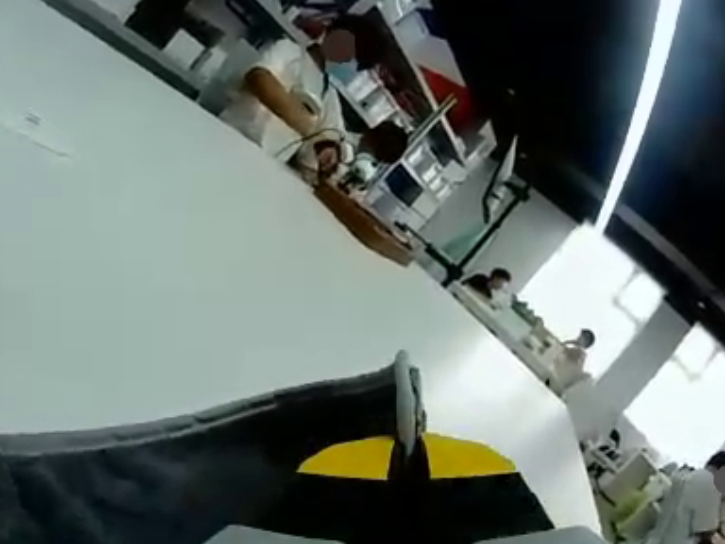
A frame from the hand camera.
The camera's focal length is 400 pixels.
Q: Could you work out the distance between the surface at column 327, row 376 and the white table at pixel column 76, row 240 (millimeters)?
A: 198 mm
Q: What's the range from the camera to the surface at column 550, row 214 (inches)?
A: 212.2 in
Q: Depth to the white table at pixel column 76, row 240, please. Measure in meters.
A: 0.184 m
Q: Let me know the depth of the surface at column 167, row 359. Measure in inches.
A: 7.0 in
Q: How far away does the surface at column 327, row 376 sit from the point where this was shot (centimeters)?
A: 29.3 cm
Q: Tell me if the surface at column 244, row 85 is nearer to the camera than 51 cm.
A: no
